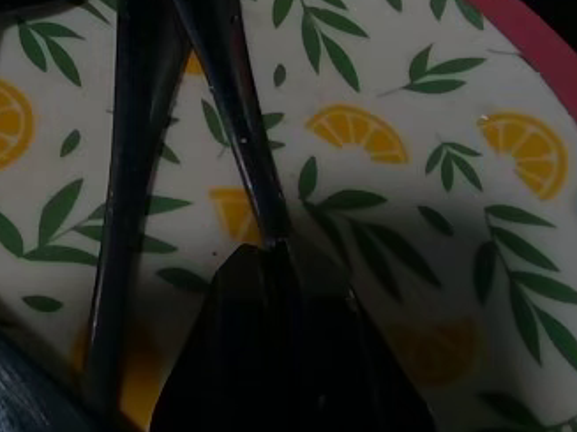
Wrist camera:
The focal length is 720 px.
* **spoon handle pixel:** (212, 48)
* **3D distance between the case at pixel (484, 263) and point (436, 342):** no case in this image
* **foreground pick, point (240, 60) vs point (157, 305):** point (157, 305)
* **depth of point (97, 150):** 0.12 metres
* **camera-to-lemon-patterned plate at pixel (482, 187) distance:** 0.14 metres
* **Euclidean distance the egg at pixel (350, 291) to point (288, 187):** not in this picture
